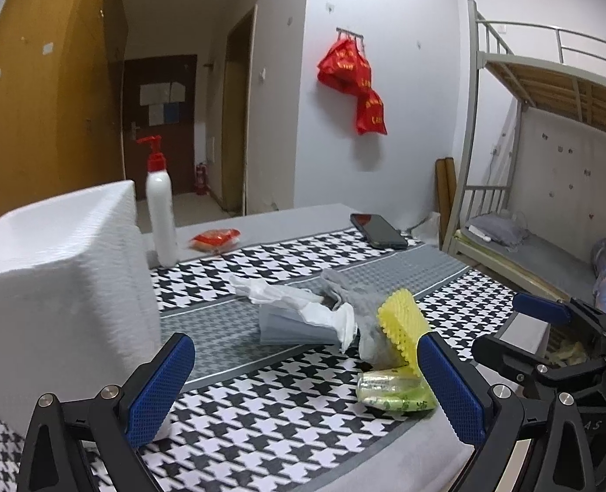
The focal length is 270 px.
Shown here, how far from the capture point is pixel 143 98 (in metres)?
2.739

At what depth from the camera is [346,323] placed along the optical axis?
245mm

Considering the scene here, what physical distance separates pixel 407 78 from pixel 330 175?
964 millimetres

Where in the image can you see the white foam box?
[54, 284]

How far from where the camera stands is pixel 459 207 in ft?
4.204

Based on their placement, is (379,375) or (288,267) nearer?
(379,375)

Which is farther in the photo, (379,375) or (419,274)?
(419,274)

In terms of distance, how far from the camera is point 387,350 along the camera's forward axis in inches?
8.60

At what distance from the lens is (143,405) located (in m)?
0.063

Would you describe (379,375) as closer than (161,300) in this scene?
Yes

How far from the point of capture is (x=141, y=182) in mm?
3209

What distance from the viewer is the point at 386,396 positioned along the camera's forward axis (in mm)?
184

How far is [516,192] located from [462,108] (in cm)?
89.6

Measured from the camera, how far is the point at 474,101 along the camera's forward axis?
101.8 centimetres

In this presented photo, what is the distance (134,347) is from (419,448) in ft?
0.723

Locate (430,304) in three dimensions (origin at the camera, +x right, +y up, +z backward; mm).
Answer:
(175, -79, -333)

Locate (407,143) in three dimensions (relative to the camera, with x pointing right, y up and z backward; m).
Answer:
(0.767, 0.764, -1.787)

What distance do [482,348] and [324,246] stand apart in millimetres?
370
